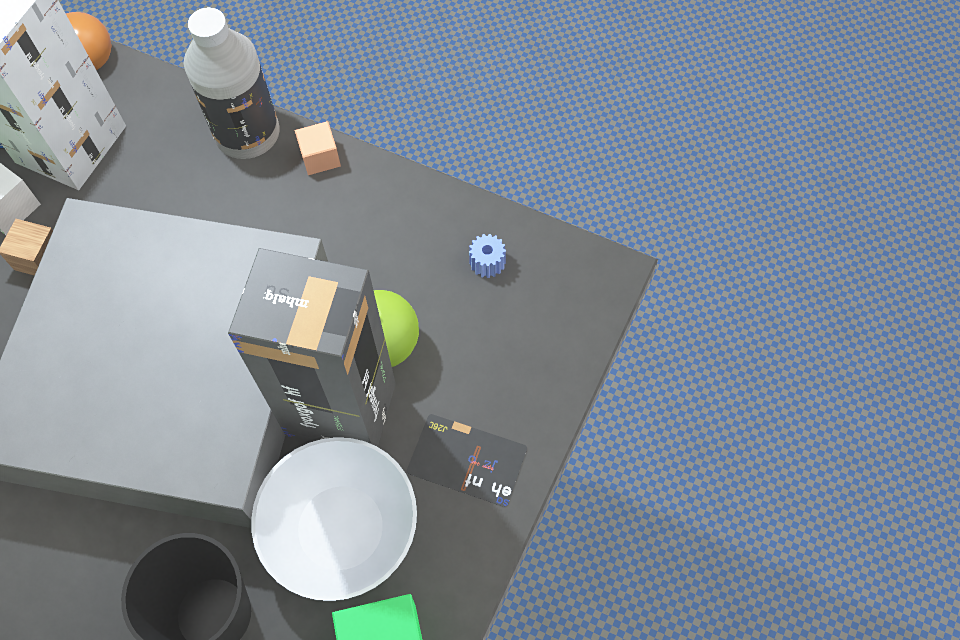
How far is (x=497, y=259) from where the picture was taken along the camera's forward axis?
2.976ft

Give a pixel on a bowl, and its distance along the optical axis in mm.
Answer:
(334, 519), 833 mm

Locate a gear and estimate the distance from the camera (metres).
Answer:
(487, 255), 0.909 metres

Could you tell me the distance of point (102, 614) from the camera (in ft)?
2.652

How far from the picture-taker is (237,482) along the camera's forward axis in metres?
0.789

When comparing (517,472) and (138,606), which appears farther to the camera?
(517,472)

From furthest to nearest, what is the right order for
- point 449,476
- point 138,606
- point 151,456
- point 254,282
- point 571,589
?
point 571,589 > point 449,476 > point 151,456 > point 138,606 > point 254,282

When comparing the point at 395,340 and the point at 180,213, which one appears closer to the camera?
the point at 395,340

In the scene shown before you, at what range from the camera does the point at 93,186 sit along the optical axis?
97.1cm

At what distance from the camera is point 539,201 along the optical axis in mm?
1858

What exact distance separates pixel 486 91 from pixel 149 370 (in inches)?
49.28

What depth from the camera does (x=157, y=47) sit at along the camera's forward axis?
6.607 feet

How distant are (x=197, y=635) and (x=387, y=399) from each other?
0.230m

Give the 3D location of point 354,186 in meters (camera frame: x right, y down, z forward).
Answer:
(-0.115, -0.122, 0.967)

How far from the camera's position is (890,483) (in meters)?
1.635

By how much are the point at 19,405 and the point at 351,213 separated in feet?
1.051

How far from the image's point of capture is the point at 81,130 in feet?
3.075

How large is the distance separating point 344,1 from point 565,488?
1050mm

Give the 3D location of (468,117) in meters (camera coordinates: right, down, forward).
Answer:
(-0.021, -0.370, 1.935)
